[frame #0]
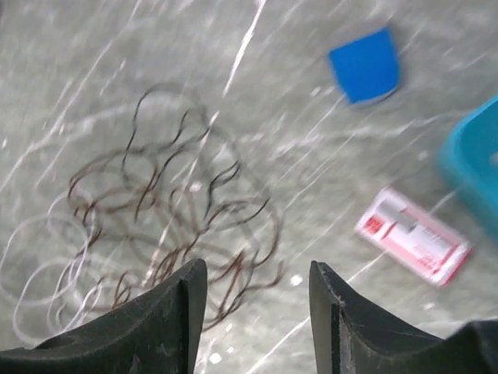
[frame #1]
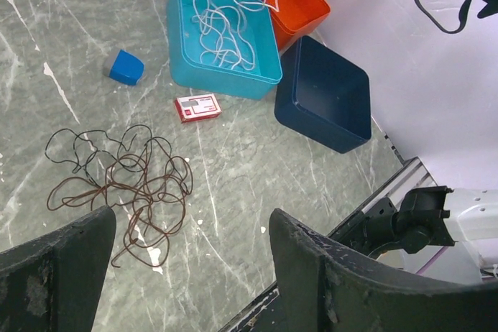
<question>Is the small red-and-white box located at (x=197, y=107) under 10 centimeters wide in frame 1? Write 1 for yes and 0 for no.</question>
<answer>1</answer>
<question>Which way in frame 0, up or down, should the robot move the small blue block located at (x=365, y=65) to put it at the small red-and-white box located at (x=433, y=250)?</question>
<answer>down</answer>
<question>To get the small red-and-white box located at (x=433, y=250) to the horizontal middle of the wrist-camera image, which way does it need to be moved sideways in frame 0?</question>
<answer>left</answer>
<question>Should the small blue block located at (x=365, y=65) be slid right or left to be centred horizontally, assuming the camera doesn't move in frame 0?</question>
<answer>left</answer>
